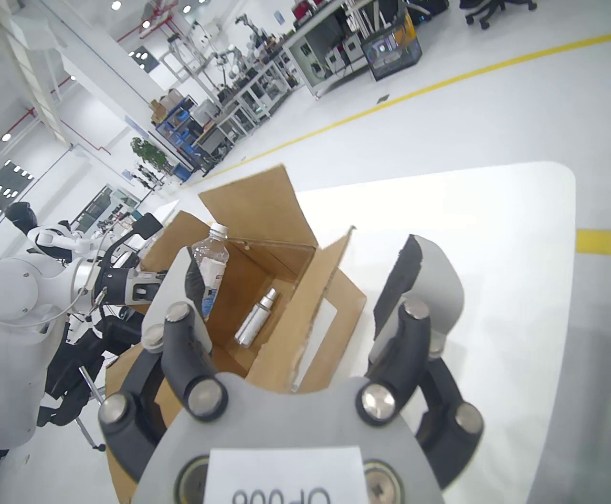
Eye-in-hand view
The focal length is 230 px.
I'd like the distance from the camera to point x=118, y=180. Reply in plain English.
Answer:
It's about 19.9 feet away.
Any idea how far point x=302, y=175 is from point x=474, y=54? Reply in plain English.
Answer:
About 5.6 feet apart.
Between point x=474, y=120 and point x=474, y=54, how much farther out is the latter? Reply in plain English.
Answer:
1.1 feet behind.
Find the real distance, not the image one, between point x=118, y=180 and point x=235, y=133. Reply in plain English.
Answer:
Around 11.7 feet.
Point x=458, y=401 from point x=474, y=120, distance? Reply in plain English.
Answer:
Just about 5.8 feet.
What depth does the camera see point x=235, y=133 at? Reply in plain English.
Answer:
About 17.4 feet from the camera.
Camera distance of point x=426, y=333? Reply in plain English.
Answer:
Point x=426, y=333 sits about 0.2 feet away.
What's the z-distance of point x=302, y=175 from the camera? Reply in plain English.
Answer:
It's about 7.5 feet away.
